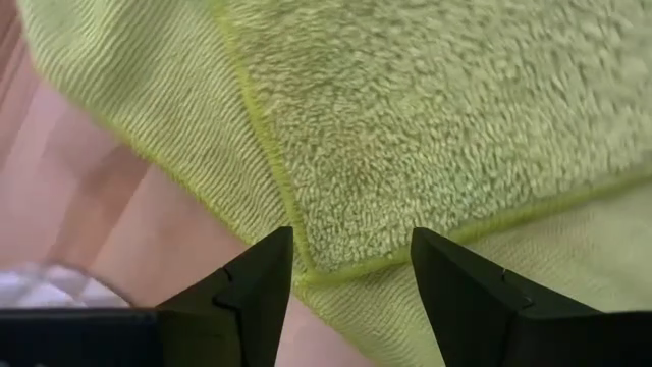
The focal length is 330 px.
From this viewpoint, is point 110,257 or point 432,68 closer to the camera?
point 432,68

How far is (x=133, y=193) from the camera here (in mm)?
137

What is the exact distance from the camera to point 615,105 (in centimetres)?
10.2

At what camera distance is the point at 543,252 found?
0.113 meters

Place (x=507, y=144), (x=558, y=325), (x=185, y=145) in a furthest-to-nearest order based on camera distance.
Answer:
(x=185, y=145), (x=507, y=144), (x=558, y=325)

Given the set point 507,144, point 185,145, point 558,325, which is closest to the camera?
point 558,325

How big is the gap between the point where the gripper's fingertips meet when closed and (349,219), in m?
0.015

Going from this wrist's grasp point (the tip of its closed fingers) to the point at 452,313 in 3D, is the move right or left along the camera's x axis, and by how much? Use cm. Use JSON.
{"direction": "right", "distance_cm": 2.0}

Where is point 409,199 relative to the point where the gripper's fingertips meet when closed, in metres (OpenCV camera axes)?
(0.019, -0.015, 0.008)

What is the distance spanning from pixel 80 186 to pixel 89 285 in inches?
1.77

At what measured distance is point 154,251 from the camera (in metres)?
0.140

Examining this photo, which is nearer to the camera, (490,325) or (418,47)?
(490,325)

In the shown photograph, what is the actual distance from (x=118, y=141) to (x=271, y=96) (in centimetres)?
6.9

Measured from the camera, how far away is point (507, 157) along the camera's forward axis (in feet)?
0.361

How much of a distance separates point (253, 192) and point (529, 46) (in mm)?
107

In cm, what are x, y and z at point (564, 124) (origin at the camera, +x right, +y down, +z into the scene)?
(7.7, -2.0, 10.6)

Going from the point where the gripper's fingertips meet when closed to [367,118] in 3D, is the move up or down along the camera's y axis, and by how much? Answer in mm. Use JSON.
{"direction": "up", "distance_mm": 43}

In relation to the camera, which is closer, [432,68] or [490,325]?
[490,325]

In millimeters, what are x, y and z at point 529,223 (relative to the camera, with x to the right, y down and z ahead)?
(69, 13, 112)

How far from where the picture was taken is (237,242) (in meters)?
0.133

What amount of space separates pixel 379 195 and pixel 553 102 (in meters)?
0.064

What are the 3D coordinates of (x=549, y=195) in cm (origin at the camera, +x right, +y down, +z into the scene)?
(7.4, 0.3, 10.9)

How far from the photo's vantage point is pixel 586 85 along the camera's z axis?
10.3 cm

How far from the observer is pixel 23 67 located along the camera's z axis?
0.140 m

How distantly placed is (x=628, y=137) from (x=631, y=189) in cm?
1.7

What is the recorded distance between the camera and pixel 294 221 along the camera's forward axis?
0.417 ft

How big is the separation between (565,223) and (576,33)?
61mm
